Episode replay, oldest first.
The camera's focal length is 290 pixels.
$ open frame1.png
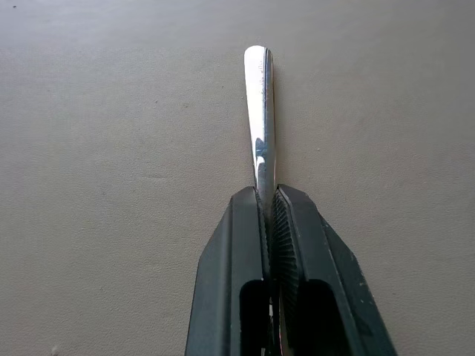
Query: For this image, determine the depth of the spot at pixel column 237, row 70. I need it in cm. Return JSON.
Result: {"answer_cm": 12.7}
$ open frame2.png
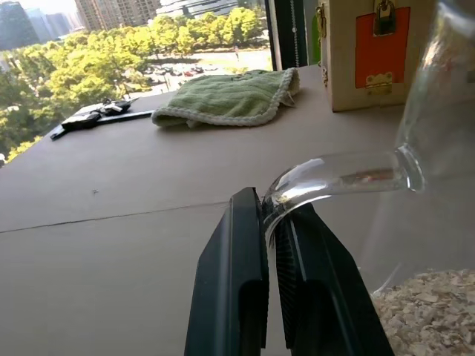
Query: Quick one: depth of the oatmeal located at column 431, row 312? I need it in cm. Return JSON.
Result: {"answer_cm": 12.2}
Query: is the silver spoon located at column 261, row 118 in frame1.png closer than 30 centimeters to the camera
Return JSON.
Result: {"answer": true}
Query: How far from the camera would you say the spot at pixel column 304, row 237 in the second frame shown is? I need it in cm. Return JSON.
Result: {"answer_cm": 7.0}
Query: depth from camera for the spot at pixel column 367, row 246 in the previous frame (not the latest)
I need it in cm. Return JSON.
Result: {"answer_cm": 9.7}
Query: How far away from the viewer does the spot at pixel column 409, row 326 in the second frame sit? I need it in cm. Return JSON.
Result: {"answer_cm": 11.9}
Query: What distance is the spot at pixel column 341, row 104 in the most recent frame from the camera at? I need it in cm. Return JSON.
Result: {"answer_cm": 33.8}
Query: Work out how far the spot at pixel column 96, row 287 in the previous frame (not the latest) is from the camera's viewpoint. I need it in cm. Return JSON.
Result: {"answer_cm": 9.3}
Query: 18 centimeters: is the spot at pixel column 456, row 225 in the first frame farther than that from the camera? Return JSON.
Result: {"answer": false}
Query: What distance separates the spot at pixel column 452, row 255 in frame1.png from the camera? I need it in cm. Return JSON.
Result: {"answer_cm": 9.3}
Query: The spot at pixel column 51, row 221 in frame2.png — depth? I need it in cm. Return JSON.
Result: {"answer_cm": 27.0}
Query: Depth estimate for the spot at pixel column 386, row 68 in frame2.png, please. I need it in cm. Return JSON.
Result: {"answer_cm": 30.4}
